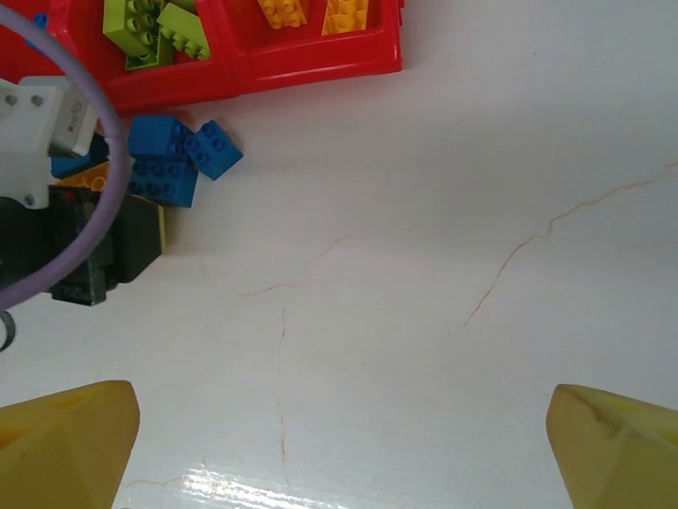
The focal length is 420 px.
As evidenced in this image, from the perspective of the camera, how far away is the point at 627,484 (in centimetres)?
7.0

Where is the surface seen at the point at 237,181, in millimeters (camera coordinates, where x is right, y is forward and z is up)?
(-78, 327, 57)

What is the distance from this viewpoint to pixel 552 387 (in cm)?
24.6

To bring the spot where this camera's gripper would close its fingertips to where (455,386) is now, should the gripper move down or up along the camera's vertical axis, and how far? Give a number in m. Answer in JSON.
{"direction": "down", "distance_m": 0.049}

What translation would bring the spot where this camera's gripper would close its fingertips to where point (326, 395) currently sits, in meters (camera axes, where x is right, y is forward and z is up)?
(-0.008, 0.184, -0.060)

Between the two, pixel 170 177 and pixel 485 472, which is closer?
pixel 485 472

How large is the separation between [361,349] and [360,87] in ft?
0.639

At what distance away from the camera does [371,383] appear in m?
0.272

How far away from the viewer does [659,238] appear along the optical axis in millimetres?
248

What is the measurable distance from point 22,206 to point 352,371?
21.5 centimetres

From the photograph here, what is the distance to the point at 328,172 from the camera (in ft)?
1.015

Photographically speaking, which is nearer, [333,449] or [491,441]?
[491,441]

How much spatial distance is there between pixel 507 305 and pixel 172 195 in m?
0.252

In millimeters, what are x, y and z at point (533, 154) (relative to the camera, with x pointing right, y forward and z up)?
(131, 276, 67)

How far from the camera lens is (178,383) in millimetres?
306

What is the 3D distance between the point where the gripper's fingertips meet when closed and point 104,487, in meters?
0.051

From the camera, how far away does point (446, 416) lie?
0.257 m

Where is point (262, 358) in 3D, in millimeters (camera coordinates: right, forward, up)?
(-53, 294, -74)

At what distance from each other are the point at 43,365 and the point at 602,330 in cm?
41.3

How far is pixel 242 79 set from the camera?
0.302 meters

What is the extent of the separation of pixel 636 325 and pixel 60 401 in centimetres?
28.0

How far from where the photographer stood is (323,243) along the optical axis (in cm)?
29.9

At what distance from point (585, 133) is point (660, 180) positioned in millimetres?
53

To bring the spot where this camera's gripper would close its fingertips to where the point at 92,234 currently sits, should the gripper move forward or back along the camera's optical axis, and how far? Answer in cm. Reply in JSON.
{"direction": "forward", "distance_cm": 10.8}

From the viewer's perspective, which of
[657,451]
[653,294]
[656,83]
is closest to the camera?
[657,451]

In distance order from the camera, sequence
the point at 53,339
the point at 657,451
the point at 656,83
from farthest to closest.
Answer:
the point at 53,339 > the point at 656,83 > the point at 657,451

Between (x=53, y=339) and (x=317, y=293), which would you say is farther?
(x=53, y=339)
